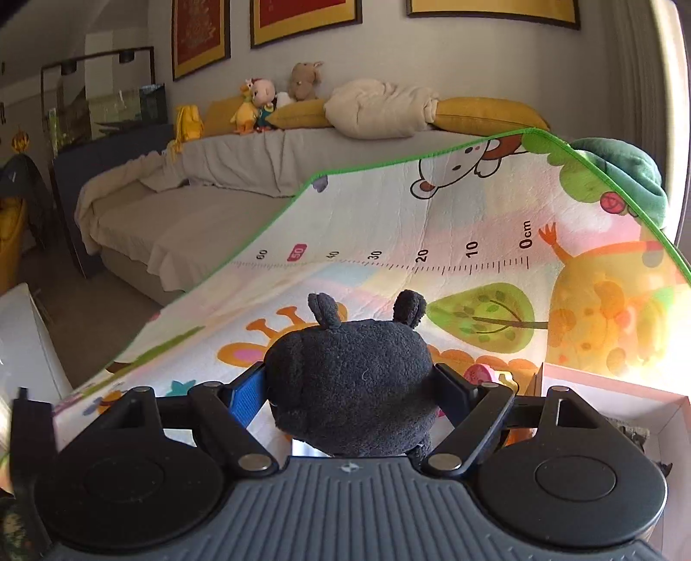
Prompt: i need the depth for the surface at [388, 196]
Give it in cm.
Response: 68.7 centimeters.

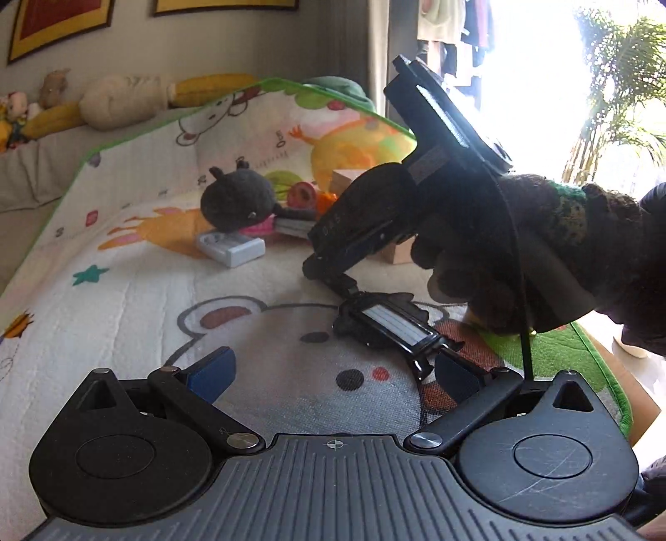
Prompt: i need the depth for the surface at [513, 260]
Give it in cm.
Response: 15.8 centimeters.

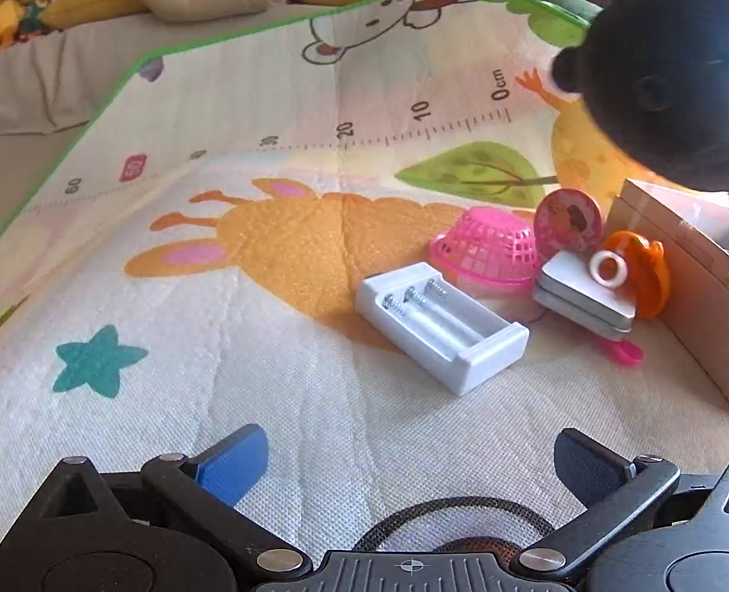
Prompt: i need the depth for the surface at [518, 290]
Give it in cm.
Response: 26.1 centimeters.

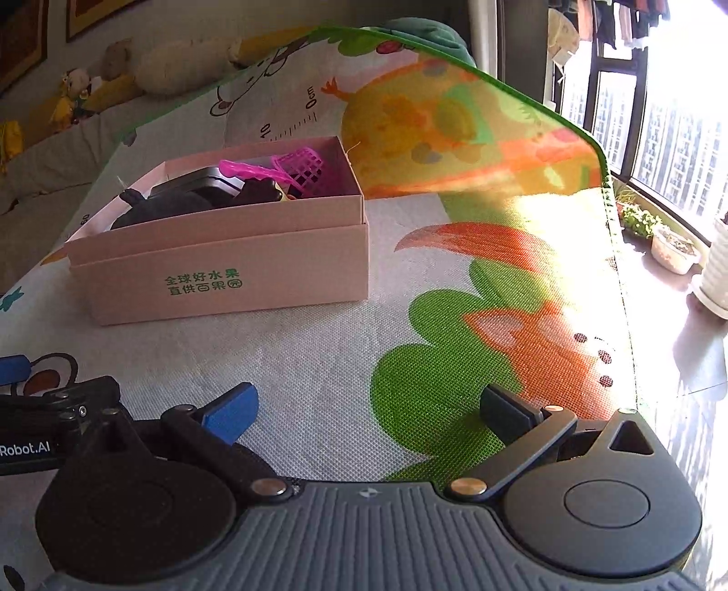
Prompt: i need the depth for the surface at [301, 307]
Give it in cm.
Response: 20.1 centimeters.

